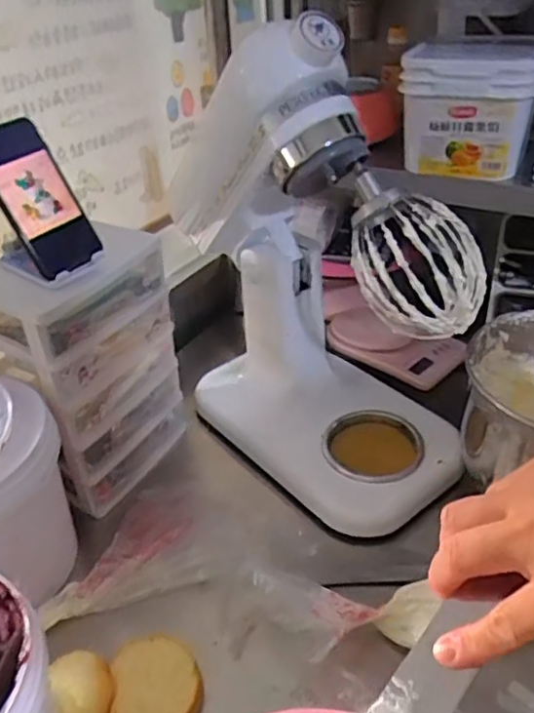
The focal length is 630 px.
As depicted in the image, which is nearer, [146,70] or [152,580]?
[152,580]

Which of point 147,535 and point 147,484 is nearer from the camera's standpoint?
point 147,535

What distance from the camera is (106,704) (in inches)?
22.89

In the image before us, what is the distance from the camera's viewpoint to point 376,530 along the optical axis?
726mm

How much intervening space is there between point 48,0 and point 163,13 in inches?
8.22

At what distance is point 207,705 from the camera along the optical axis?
0.593 meters

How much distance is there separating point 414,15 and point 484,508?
2.623 feet

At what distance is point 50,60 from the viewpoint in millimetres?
775

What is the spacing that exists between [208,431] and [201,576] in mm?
254

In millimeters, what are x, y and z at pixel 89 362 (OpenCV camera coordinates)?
(-198, 7, 697)

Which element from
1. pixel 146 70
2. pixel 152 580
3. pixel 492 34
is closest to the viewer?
pixel 152 580

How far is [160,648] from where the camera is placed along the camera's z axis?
61.2 centimetres

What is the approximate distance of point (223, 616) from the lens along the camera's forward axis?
66.6 cm

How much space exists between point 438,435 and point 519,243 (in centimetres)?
34.4

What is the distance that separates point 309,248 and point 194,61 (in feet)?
1.352

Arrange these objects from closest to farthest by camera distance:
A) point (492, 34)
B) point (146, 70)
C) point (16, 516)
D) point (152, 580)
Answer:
point (16, 516), point (152, 580), point (492, 34), point (146, 70)

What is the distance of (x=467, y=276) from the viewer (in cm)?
62.1

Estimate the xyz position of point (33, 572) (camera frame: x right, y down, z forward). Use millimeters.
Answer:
(-241, 222, 649)

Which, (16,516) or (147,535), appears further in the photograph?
(147,535)

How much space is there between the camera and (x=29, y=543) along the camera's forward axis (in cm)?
63.1

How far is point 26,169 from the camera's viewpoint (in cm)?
63.2

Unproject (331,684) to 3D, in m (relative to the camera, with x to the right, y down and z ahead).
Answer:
(0.062, 0.312, 0.605)

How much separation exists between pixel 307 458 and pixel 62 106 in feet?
1.792
